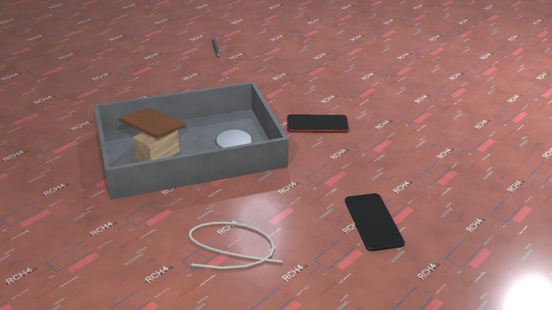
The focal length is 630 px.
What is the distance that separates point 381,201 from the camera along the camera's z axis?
1.273m

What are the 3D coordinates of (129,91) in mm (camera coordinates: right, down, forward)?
(-381, -164, 1630)

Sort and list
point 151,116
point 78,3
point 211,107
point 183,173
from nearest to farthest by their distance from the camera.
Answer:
point 183,173, point 151,116, point 211,107, point 78,3

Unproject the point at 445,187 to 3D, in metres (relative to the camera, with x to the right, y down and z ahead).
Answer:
(0.358, 0.069, 1.325)

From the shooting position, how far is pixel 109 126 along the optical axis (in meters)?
1.468

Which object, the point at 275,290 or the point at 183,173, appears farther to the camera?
the point at 183,173

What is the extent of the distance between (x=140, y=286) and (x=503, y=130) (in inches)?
36.63

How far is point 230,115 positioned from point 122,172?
0.372 meters

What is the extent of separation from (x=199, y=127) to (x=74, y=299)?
0.555m

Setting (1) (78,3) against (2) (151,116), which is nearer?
(2) (151,116)

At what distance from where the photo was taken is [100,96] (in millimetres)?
1610

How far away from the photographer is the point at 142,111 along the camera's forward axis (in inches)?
55.66

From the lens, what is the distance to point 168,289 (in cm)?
108.6

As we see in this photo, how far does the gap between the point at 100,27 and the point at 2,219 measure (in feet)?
2.928

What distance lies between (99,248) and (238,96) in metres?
0.538

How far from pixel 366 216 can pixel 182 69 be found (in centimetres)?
75.1

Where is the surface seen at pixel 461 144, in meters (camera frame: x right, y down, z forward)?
(0.430, -0.024, 1.455)

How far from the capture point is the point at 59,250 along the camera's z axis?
1158 mm

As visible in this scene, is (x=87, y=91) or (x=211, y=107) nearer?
(x=211, y=107)

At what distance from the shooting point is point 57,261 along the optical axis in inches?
44.69

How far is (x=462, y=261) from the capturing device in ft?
3.776

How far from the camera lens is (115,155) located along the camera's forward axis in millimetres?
1397

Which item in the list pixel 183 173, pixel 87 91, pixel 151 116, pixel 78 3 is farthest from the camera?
pixel 78 3
